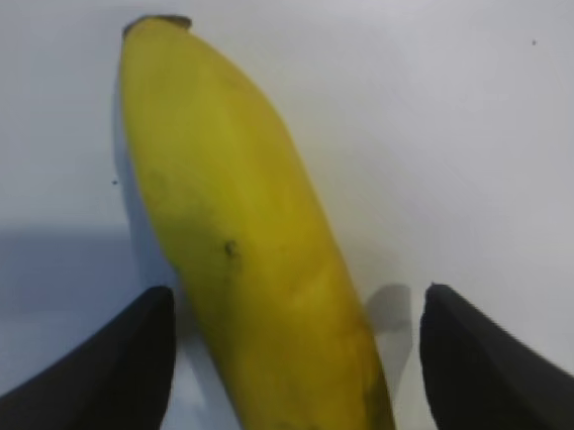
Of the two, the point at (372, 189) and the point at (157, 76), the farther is the point at (372, 189).
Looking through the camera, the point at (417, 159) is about 12.7 cm away.
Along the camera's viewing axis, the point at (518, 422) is 7.5 cm out.
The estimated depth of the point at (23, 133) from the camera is 11.5 cm.
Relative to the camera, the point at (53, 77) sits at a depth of 11.4 cm.
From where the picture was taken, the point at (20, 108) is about 11.4 cm away.
